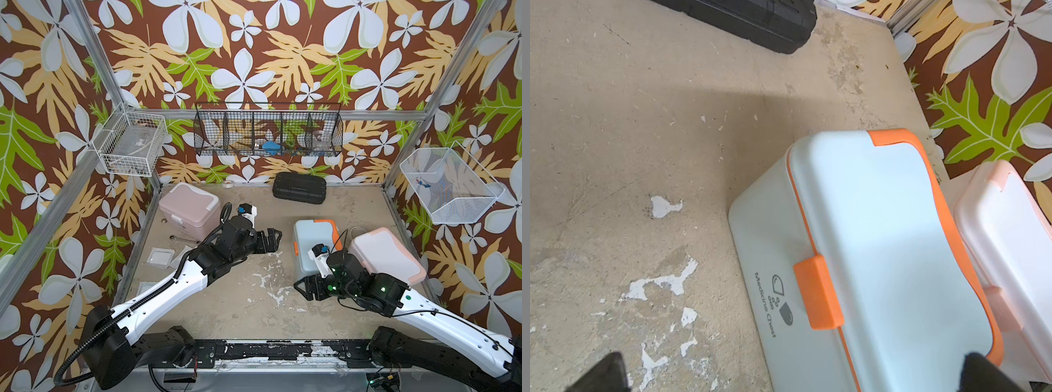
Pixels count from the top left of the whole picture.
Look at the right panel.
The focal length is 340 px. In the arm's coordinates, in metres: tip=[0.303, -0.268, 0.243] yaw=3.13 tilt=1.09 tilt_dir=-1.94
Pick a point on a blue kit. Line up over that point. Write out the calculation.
Blue kit: pixel (888, 275)
Where the gripper would land: (627, 380)
Offset right in the image ≈ 0.128 m
Offset up in the image ≈ 0.060 m
Image right, in the arm's axes = (cos(yaw), sin(yaw)) = (cos(3.13), sin(3.13)) = (-1.000, 0.012)
Image up, in the arm's axes = (-sin(yaw), cos(yaw)) = (-0.012, -1.000)
Move = offset right × image right + offset up × image up = 0.128 × (-1.000, 0.012) + 0.060 × (-0.012, -1.000) = (-0.129, -0.058) m
New position = tip + move = (0.303, -0.268) + (-0.129, -0.058) = (0.174, -0.326) m
Distance to move = √((-0.129)² + (-0.058)²) = 0.141 m
Already lined up (within 0.02 m)? 0.141 ≥ 0.02, so no
